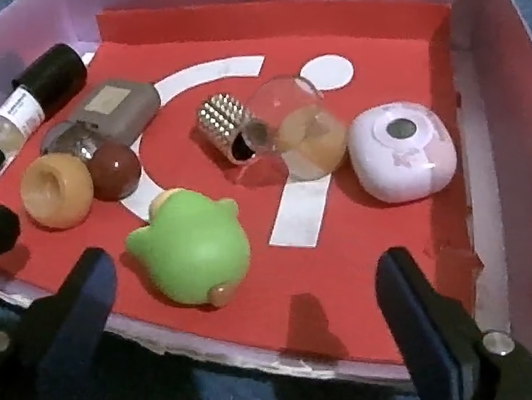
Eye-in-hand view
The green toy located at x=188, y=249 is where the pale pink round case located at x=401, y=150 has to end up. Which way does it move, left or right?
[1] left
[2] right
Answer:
1
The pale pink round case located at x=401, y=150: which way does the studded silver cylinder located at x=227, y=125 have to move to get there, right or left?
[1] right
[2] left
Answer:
1
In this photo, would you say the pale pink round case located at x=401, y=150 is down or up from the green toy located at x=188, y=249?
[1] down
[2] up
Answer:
2
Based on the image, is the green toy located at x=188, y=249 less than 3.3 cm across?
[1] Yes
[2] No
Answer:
2
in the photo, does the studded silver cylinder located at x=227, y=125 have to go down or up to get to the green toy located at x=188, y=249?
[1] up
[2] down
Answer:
2
